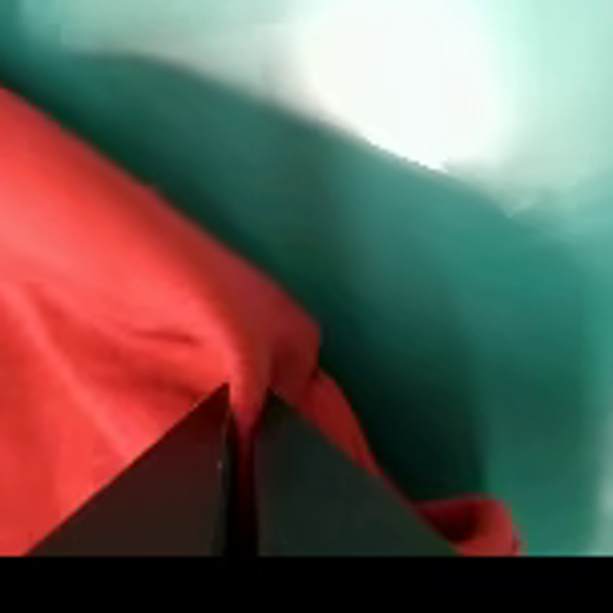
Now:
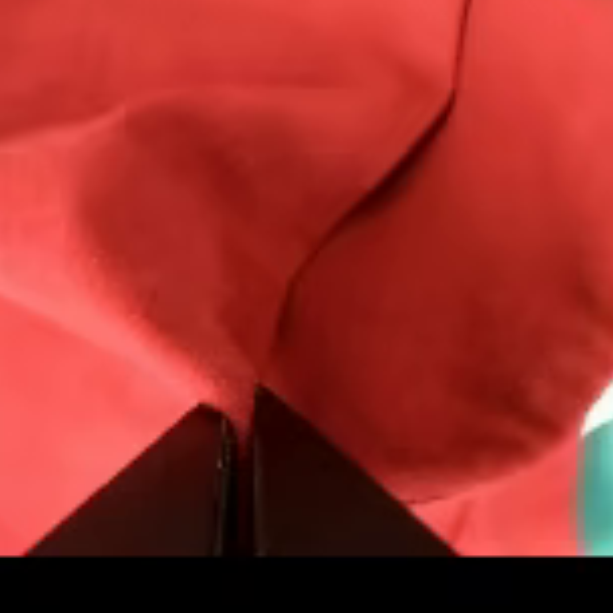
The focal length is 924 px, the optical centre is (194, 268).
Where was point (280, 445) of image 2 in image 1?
on the gripper
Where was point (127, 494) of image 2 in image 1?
on the gripper
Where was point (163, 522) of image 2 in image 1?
on the gripper
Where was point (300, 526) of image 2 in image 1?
on the gripper
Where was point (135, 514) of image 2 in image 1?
on the gripper
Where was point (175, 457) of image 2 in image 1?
on the gripper
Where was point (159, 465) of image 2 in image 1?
on the gripper
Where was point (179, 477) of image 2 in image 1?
on the gripper
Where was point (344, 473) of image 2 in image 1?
on the gripper
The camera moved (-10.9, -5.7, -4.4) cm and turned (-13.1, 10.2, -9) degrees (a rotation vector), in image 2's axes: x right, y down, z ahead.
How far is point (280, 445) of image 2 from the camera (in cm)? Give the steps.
Same point in image 1: it moves with the camera, so can't triangulate
Estimated depth ≈ 13.6 cm
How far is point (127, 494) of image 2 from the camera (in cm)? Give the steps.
Same point in image 1: it moves with the camera, so can't triangulate
Estimated depth ≈ 11.9 cm
